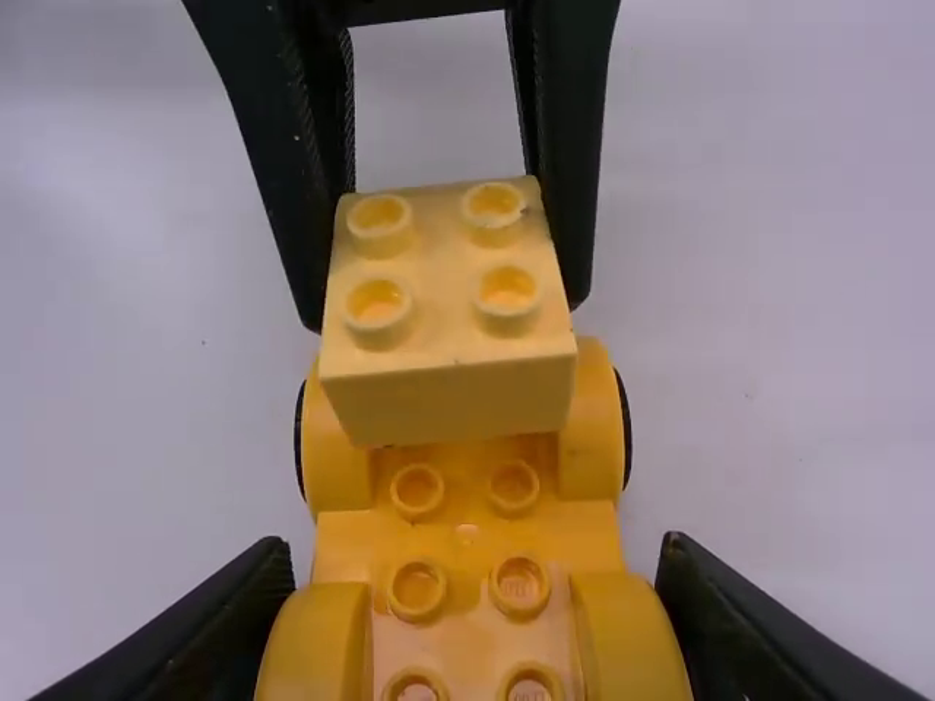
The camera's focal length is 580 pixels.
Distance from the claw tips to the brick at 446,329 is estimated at 4 centimeters.
